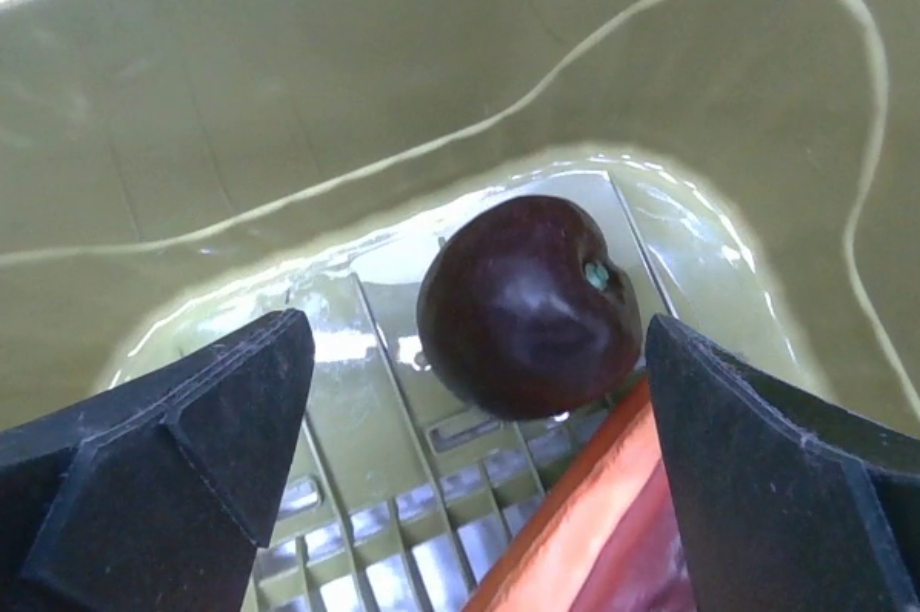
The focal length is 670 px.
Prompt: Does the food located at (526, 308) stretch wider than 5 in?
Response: Nope

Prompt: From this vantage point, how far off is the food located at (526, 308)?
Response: Its depth is about 16.9 cm.

